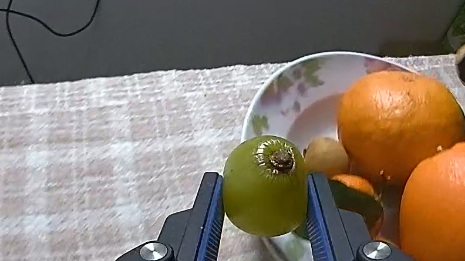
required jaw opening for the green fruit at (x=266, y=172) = 2.7 centimeters
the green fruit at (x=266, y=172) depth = 10.8 centimeters
